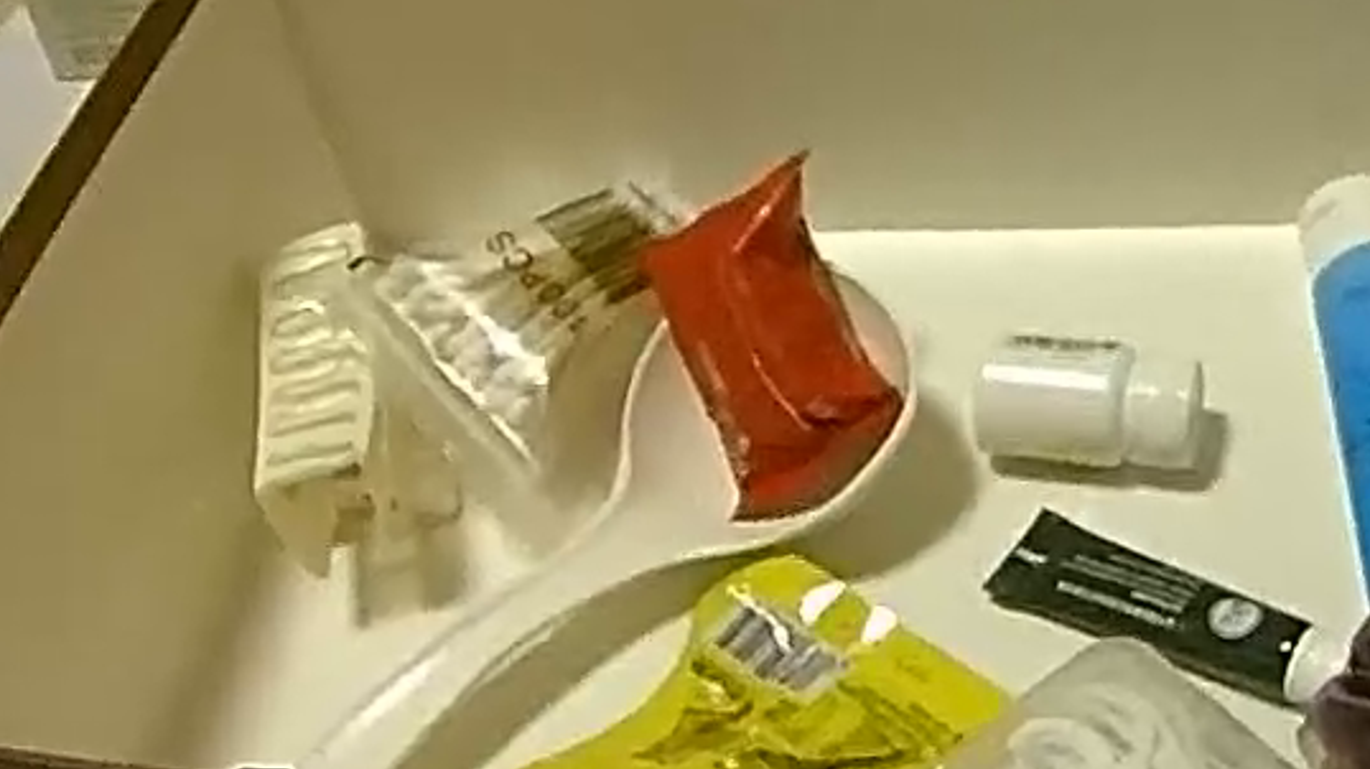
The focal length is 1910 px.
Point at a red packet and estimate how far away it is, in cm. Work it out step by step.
Position in the image: (772, 332)
Endpoints: (712, 205), (837, 494)
Apparent size = sqrt((837 - 712)**2 + (494 - 205)**2) = 315 px
Physical size ~ 7.1 cm
Distance from the camera = focal length * physical size / apparent size = 1910 * 7.1 / 315 = 43.1 cm
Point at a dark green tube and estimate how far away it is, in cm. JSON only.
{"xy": [1136, 594], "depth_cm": 38.6}
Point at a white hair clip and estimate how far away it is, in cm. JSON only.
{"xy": [309, 395], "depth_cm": 41.1}
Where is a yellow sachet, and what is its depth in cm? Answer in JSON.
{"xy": [777, 719], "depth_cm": 37.3}
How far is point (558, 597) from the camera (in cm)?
39.5
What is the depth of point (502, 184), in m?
0.49
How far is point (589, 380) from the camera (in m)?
0.43
